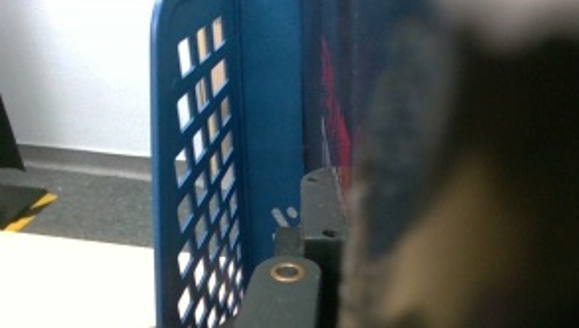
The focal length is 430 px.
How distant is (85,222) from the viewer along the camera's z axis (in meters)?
1.434

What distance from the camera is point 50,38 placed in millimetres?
1461

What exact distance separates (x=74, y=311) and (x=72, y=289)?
27 millimetres

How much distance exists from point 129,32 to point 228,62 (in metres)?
1.363

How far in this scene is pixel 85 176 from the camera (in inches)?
65.79

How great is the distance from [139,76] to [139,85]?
37 mm

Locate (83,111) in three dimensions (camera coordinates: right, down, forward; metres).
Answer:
(-0.746, -0.190, 1.591)

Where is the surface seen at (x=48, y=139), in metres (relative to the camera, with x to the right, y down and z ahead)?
(-0.923, -0.093, 1.676)

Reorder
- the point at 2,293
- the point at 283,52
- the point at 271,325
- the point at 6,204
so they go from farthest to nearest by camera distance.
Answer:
the point at 6,204 > the point at 2,293 > the point at 283,52 > the point at 271,325

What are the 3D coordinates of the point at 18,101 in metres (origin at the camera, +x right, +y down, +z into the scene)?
(-0.990, -0.227, 1.607)

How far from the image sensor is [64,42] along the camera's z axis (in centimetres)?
146.2

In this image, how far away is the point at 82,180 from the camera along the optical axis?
165.3cm

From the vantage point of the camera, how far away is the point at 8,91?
1592 millimetres

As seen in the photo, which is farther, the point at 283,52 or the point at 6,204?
the point at 6,204

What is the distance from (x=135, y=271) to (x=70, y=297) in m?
0.057

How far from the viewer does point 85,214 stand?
4.819 ft

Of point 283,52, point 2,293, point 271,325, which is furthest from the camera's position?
point 2,293

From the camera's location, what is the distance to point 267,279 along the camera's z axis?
0.075 metres

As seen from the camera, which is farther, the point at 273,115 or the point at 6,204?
the point at 6,204

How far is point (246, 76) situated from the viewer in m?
0.207

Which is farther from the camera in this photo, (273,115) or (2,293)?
(2,293)

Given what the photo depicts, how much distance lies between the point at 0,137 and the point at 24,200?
10.33 inches
